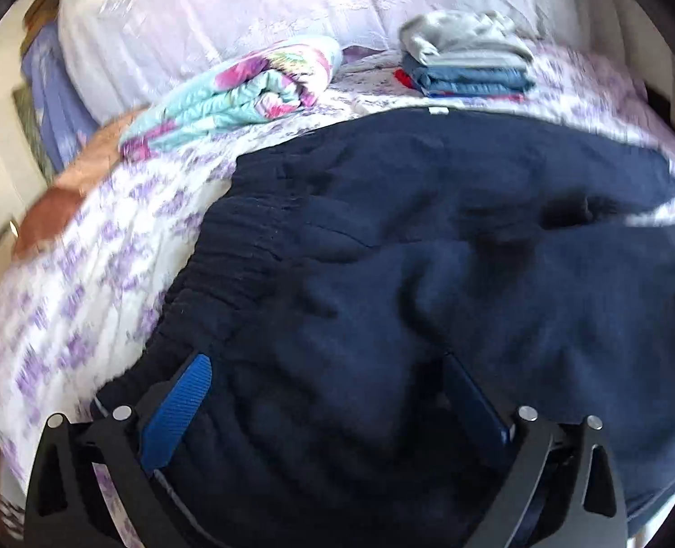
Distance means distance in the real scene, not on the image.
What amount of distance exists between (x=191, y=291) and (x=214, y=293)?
0.58 inches

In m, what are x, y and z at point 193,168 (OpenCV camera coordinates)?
(-0.184, -0.137, 0.305)

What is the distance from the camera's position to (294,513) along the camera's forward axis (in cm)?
6.9

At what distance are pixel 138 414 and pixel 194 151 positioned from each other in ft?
1.344

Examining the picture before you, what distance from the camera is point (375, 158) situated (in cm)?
19.1

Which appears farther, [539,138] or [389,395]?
[539,138]

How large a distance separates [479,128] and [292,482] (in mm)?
328

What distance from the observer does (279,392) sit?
0.325 ft

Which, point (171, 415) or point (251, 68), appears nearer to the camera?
point (171, 415)

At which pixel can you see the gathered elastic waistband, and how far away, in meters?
[220,261], 0.132 meters

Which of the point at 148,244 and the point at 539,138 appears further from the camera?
the point at 539,138

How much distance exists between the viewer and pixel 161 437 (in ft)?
0.198

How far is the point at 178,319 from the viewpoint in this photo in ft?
0.382

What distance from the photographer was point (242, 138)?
33.7cm

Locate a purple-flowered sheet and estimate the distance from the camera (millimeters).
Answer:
(103, 261), 202 millimeters

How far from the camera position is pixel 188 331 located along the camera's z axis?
0.112 metres

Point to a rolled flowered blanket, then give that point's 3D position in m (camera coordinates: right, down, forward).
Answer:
[238,99], at (-0.156, -0.283, 0.362)

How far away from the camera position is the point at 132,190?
0.313 meters

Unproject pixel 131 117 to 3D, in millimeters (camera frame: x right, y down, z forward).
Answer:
(-584, -458, 537)
